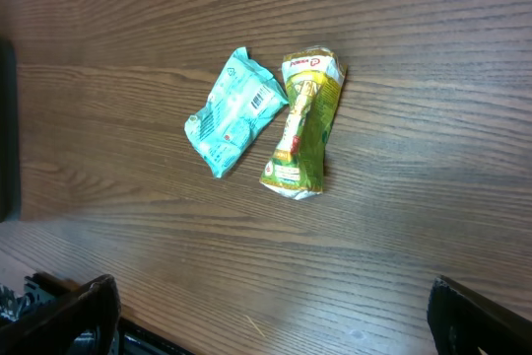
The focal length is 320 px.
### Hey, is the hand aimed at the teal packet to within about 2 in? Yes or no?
Yes.

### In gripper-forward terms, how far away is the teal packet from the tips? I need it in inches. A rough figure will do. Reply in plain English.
11 in forward.

